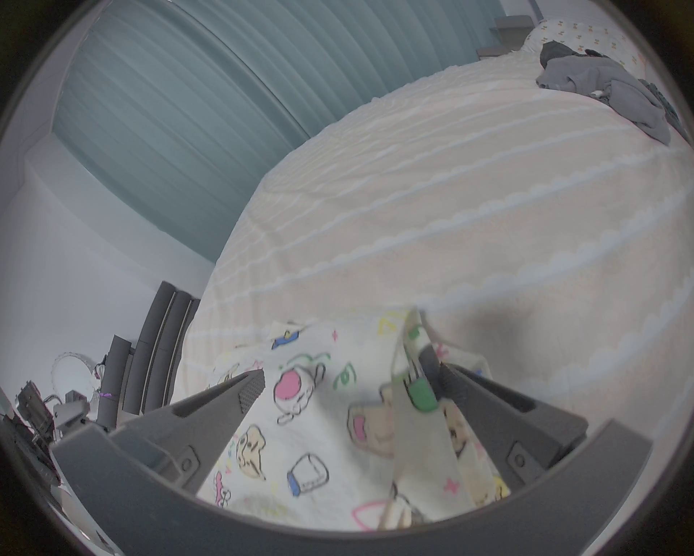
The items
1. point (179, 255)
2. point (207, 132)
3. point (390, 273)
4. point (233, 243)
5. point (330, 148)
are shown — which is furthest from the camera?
point (179, 255)

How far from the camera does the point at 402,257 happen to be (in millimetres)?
175

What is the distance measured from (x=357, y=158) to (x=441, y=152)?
0.192m

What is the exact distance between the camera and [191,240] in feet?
5.192

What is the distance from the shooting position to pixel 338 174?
0.362m

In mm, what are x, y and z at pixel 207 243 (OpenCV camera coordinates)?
(-1450, -365, 1660)

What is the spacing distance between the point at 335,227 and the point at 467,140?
0.779ft

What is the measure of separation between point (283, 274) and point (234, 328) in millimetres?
137

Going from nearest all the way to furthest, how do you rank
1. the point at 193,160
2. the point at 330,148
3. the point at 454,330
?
the point at 454,330
the point at 330,148
the point at 193,160

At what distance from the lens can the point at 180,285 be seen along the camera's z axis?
58.89 inches

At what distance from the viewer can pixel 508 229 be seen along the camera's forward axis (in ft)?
0.412

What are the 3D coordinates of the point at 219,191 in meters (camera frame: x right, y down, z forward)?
(-1.039, -0.709, 1.259)

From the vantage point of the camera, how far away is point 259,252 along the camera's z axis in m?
0.382

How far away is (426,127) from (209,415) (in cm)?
45.4

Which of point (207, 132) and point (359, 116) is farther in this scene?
point (207, 132)

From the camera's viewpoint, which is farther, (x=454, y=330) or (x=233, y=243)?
(x=233, y=243)

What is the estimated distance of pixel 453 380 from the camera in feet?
0.244

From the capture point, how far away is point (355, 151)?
389 mm

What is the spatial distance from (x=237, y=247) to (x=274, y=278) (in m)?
0.343

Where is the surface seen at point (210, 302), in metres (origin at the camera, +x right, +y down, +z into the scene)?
(-0.375, 0.064, 0.444)

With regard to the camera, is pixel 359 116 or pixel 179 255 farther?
pixel 179 255

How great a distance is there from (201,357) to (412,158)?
0.553m

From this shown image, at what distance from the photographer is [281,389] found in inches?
4.91
